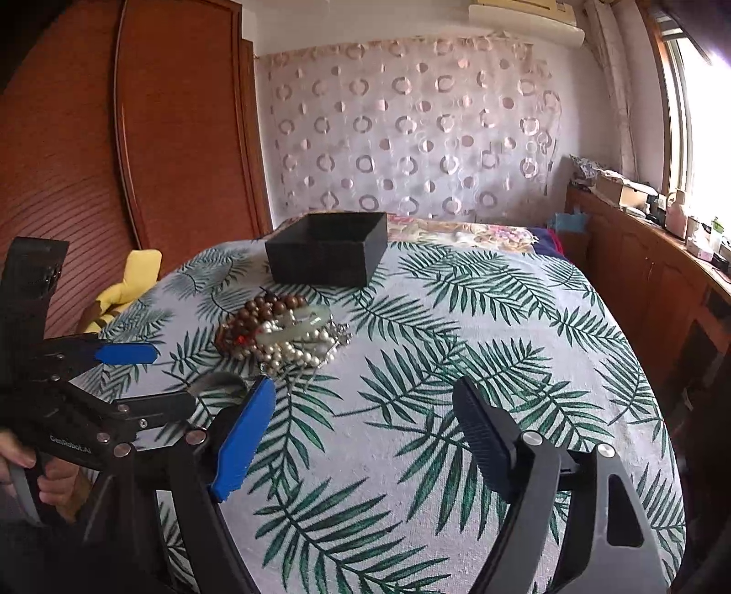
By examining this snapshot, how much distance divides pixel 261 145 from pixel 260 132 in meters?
0.117

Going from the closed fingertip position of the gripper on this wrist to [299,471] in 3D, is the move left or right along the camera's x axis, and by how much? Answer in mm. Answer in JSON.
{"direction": "left", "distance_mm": 40}

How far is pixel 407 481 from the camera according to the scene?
5.51 inches

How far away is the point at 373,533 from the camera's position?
11.5 centimetres

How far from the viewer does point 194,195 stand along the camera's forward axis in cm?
95.8

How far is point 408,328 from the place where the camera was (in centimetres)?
25.7

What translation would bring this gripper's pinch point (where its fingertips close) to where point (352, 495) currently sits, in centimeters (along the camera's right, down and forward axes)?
(-0.7, 7.0, 0.6)

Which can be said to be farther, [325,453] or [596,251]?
[596,251]

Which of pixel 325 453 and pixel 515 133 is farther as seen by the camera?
pixel 515 133

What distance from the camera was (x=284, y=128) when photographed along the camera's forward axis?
191.6cm

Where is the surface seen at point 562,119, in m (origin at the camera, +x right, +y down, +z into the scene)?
(1.463, -1.398, 1.324)

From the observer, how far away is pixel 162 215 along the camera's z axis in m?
0.815

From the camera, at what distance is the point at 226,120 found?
100.6 cm

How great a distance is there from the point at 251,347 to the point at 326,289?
12.4cm

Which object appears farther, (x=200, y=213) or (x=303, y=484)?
(x=200, y=213)

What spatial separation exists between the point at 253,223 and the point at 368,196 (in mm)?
1049

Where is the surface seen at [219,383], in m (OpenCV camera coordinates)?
(-0.124, 0.064, 0.212)

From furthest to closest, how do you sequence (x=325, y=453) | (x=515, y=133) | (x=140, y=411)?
(x=515, y=133)
(x=325, y=453)
(x=140, y=411)

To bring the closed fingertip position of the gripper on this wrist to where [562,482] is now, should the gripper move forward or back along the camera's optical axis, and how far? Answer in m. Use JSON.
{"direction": "back", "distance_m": 0.074}

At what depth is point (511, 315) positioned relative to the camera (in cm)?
26.0

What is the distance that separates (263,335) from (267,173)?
241.6cm

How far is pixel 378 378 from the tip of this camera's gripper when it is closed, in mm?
84

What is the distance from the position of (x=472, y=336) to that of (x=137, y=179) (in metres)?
1.080

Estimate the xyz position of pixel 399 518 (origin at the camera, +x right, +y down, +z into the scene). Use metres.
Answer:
(0.019, 0.114, 0.120)

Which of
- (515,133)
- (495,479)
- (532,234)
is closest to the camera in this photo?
(495,479)

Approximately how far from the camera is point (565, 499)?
4.17 inches

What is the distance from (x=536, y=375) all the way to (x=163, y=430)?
303mm
